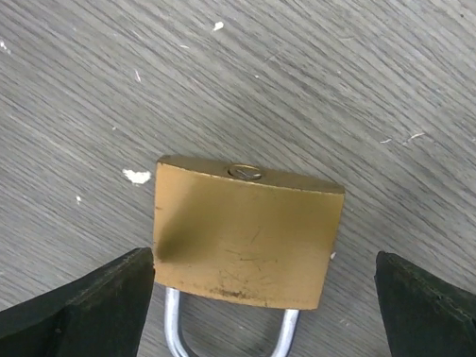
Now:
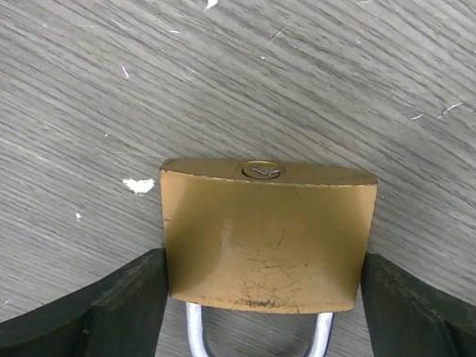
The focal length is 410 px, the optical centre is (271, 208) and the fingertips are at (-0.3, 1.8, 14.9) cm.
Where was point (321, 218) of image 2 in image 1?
[293, 218]
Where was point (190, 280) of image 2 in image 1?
[171, 265]
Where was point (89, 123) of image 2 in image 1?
[100, 116]
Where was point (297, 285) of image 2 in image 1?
[267, 280]
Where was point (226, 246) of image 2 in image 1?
[206, 237]
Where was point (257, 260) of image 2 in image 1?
[233, 252]
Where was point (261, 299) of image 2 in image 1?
[233, 290]
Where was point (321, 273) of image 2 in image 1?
[289, 270]
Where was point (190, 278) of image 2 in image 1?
[171, 264]
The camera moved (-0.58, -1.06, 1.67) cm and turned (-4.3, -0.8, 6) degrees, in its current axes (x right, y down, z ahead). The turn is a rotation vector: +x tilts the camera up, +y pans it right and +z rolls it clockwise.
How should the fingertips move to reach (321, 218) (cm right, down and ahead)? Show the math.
Same point in image 1: (293, 218)
Lens distortion: small
With the camera's turn undone = (293, 218) rotated by (4.3, 0.8, -6) degrees = (298, 185)
Disparity in y = 185 - 218 = -33 px
Pixels from centre = 185 - 208 = -23 px
Depth = (focal length × move down - pixels from centre × move ahead) / disparity = (410 × (-1.06) - (-23) × 1.67) / (-33) = (-434.6 - (-38.41)) / (-33) = -396.19 / (-33) = 12.0 cm
Right of the camera = (x - centre x) × depth / focal length = (321 - 271) × 12.0 / 410 = 1.5 cm
Down from the camera = (y - centre y) × depth / focal length = (218 - 208) × 12.0 / 410 = 0.3 cm
Offset = (right, down, depth) - fingertips = (1.5, 0.3, 12.0) - (-0.3, 1.8, 14.9) = (1.8, -1.5, -2.9) cm
Would closing now pinch that exact spot? no
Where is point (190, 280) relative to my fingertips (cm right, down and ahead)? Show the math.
Same point in image 1: (171, 265)
Lens distortion: small
With the camera's turn undone = (171, 265) rotated by (4.3, 0.8, -6) degrees = (183, 244)
Disparity in y = 244 - 280 = -36 px
Pixels from centre = 244 - 208 = 36 px
Depth = (focal length × move down - pixels from centre × move ahead) / disparity = (410 × (-1.06) - 36 × 1.67) / (-36) = (-434.6 - 60.12) / (-36) = -494.72 / (-36) = 13.7 cm
Right of the camera = (x - centre x) × depth / focal length = (190 - 271) × 13.7 / 410 = -2.7 cm
Down from the camera = (y - centre y) × depth / focal length = (280 - 208) × 13.7 / 410 = 2.4 cm
Offset = (right, down, depth) - fingertips = (-2.7, 2.4, 13.7) - (-0.3, 1.8, 14.9) = (-2.4, 0.6, -1.2) cm
Would closing now pinch that exact spot? maybe
